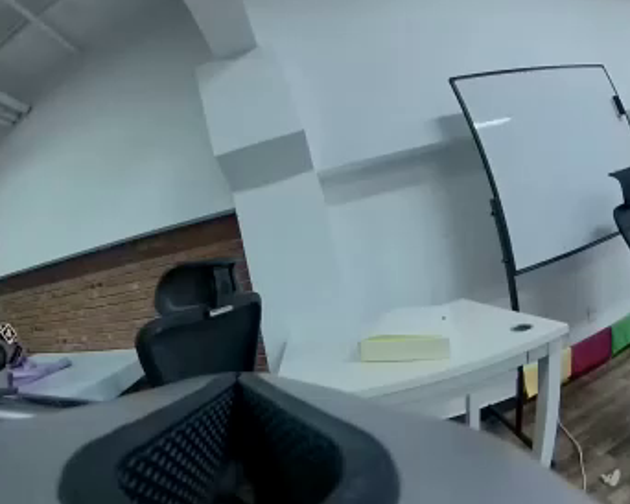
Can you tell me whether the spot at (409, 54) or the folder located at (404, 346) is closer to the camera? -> the folder located at (404, 346)
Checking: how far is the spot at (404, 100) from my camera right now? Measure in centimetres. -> 128 centimetres
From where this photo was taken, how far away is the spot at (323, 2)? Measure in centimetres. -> 130 centimetres
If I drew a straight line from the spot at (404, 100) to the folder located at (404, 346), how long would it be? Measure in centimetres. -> 114 centimetres
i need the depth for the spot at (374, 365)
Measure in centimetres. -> 76 centimetres
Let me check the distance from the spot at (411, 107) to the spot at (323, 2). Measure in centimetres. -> 83 centimetres
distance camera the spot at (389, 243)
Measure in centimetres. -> 140 centimetres
